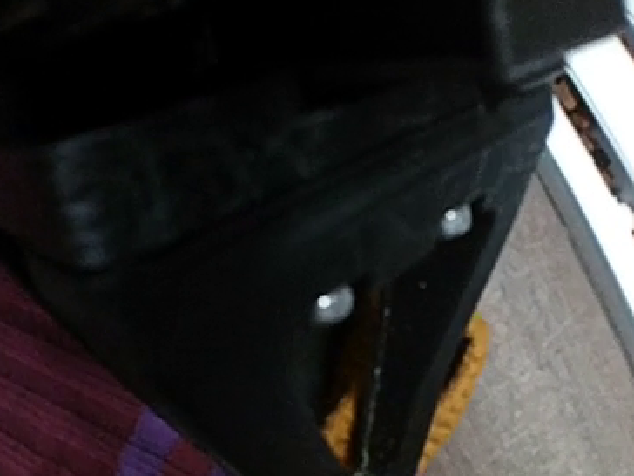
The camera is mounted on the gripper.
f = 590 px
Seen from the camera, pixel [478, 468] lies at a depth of 11.7cm.
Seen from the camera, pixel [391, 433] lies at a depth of 8.9cm.
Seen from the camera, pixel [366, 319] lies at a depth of 9.0cm.
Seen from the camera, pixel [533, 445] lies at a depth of 11.8cm.
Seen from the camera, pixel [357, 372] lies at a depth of 9.2cm.
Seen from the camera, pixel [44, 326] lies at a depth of 12.5cm.
